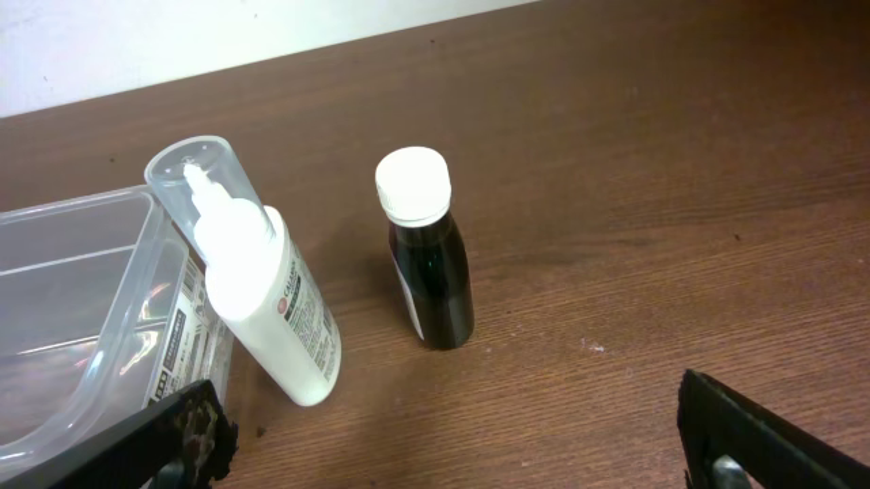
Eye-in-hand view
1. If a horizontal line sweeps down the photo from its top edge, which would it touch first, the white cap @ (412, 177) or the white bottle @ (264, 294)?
The white cap.
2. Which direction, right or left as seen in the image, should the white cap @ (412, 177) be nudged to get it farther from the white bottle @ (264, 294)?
Right.
